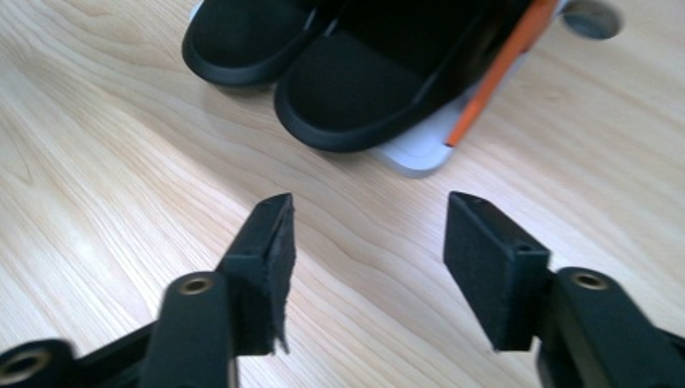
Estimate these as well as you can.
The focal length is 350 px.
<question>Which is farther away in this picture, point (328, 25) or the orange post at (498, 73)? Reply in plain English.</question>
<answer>It's point (328, 25).</answer>
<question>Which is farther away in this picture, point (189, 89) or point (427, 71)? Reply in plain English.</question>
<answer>It's point (189, 89).</answer>
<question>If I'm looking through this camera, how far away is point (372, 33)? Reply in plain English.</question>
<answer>About 0.250 meters from the camera.</answer>
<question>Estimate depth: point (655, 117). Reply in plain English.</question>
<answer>I'd estimate 0.256 meters.</answer>
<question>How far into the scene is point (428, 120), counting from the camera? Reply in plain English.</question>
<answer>Roughly 0.247 meters.</answer>
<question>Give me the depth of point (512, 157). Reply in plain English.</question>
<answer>Roughly 0.245 meters from the viewpoint.</answer>
